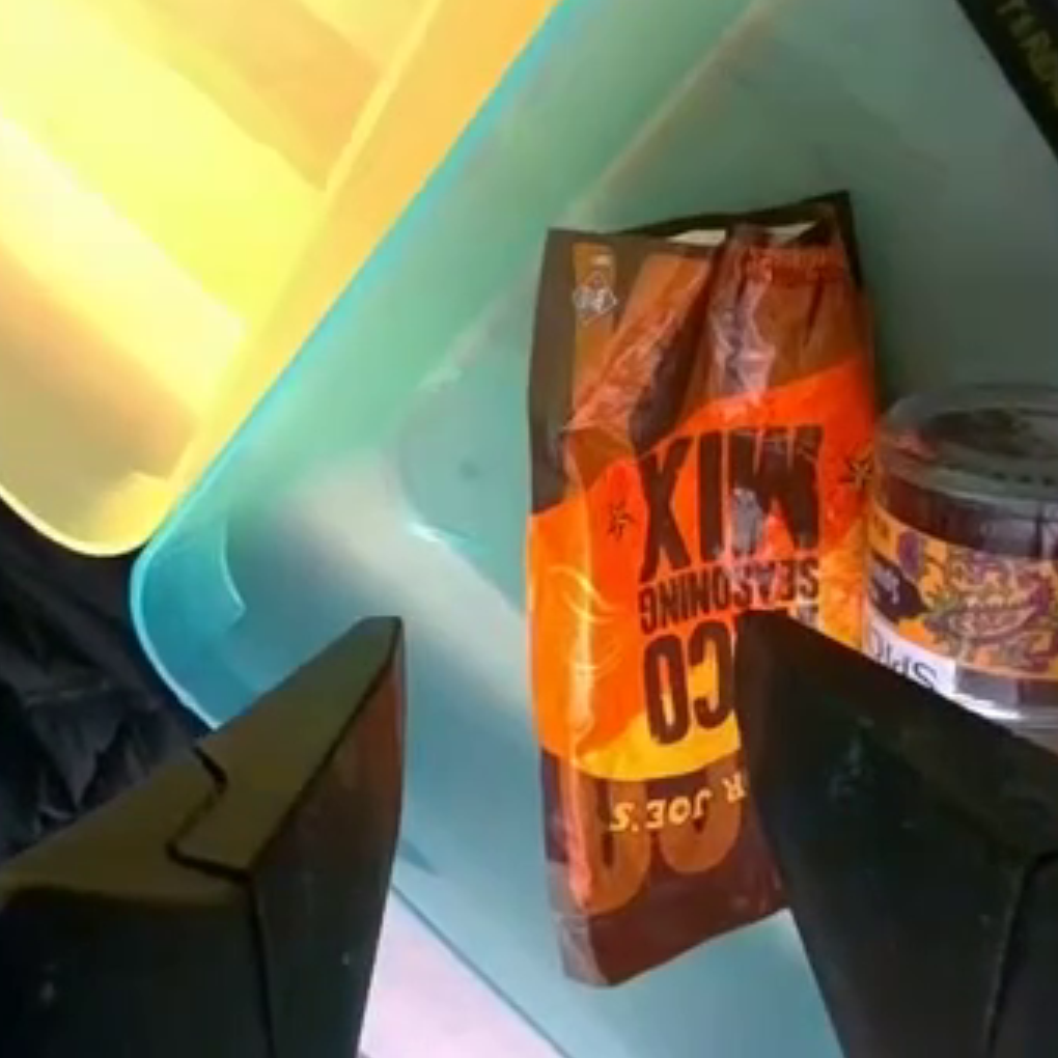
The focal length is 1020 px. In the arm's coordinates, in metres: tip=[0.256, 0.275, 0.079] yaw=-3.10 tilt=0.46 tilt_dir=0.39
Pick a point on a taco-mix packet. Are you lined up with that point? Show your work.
Taco-mix packet: at (704, 567)
Going straight down, the gripper lands at: (686, 518)
Gap right in the picture ~ 0.003 m
Gap up in the picture ~ -0.008 m
Picture right, in the arm's axes = (cos(yaw), sin(yaw)) = (cos(-3.10), sin(-3.10)) = (-0.999, -0.042)
Picture up, in the arm's axes = (-sin(yaw), cos(yaw)) = (0.042, -0.999)
Move = gap right * picture right + gap up * picture up = 0.003 * (-0.999, -0.042) + (-0.008) * (0.042, -0.999) = (-0.003, 0.008) m
New position = tip + move = (0.256, 0.275) + (-0.003, 0.008) = (0.253, 0.283) m
Length of the move = sqrt((-0.003)**2 + 0.008**2) = 0.009 m
Lined up (within 0.02 m)? 0.009 < 0.02, so yes
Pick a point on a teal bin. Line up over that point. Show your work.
Teal bin: at (322, 580)
Going straight down, the gripper lands at: (686, 518)
Gap right in the picture ~ -0.088 m
Gap up in the picture ~ -0.057 m
Picture right, in the arm's axes = (cos(yaw), sin(yaw)) = (cos(-3.10), sin(-3.10)) = (-0.999, -0.042)
Picture up, in the arm's axes = (-sin(yaw), cos(yaw)) = (0.042, -0.999)
Move = gap right * picture right + gap up * picture up = -0.088 * (-0.999, -0.042) + (-0.057) * (0.042, -0.999) = (0.086, 0.061) m
New position = tip + move = (0.256, 0.275) + (0.086, 0.061) = (0.342, 0.336) m
Length of the move = sqrt(0.086**2 + 0.061**2) = 0.105 m
Already lined up (within 0.02 m)? 0.105 >= 0.02, so no
